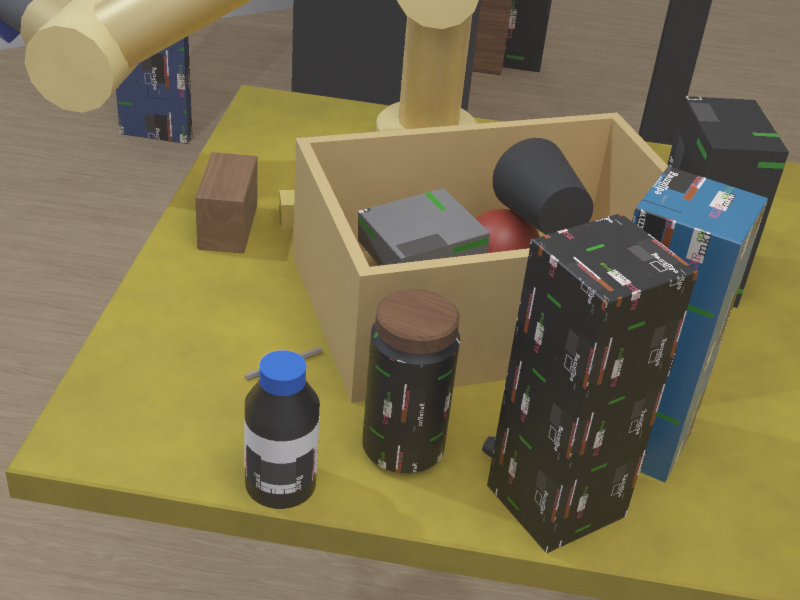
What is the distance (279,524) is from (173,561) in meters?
1.13

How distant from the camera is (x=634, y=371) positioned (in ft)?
2.20

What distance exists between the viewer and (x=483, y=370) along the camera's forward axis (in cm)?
86.7

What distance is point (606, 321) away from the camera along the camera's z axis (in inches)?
24.53

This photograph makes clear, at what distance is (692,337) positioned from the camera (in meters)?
0.73

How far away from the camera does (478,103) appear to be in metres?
3.21

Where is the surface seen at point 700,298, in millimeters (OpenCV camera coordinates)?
(193, -1, 709)

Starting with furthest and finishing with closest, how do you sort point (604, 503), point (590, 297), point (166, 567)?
1. point (166, 567)
2. point (604, 503)
3. point (590, 297)

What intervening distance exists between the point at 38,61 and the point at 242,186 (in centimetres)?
21.0

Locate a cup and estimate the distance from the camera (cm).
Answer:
[541, 186], 88.3 cm

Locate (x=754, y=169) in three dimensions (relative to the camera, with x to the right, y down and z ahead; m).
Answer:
(0.288, -0.106, 0.897)

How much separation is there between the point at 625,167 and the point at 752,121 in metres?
0.12

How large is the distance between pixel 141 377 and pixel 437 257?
24.6 centimetres

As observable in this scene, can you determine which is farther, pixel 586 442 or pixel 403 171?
pixel 403 171

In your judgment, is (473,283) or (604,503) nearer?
(604,503)

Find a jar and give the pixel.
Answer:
(410, 380)

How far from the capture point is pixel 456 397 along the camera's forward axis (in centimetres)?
85.9

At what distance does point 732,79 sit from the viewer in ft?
11.43

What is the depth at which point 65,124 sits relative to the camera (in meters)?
2.93
